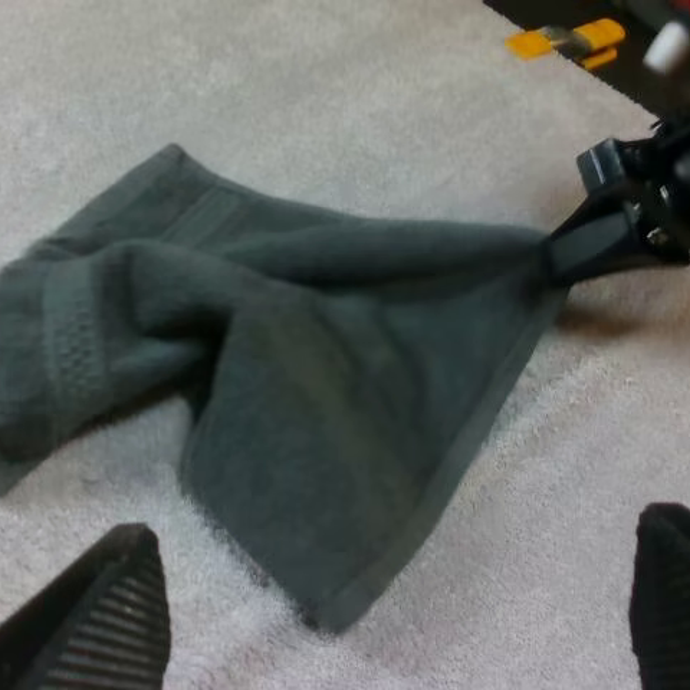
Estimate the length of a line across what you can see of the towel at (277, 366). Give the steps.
Actual size ≈ 25.2 cm
Edge pixels: (20, 260), (478, 449)
Apparent size = √((478 − 20)² + (449 − 260)²) = 495 px
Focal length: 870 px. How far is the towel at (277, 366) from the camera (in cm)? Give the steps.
Depth = focal length × actual size / apparent size = 870 × 25.2 / 495 = 44.3 cm
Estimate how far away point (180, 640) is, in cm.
36.3
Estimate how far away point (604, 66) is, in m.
0.824
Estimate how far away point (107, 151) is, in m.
0.540
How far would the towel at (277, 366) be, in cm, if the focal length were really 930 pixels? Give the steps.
Depth = focal length × actual size / apparent size = 930 × 25.2 / 495 = 47.3 cm
